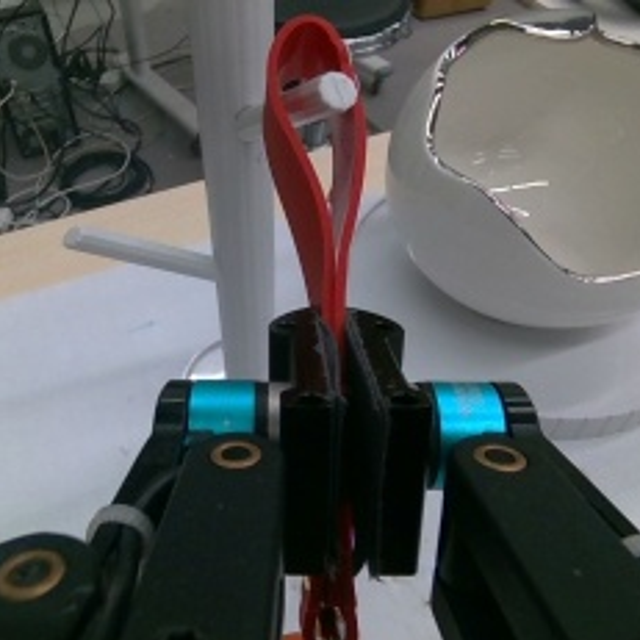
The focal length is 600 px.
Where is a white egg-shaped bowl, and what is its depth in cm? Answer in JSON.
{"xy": [574, 181], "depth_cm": 28.6}
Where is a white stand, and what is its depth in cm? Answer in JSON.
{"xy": [239, 181], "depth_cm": 16.1}
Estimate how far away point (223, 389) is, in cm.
8.9
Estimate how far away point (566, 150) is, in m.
0.288
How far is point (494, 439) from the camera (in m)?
0.075
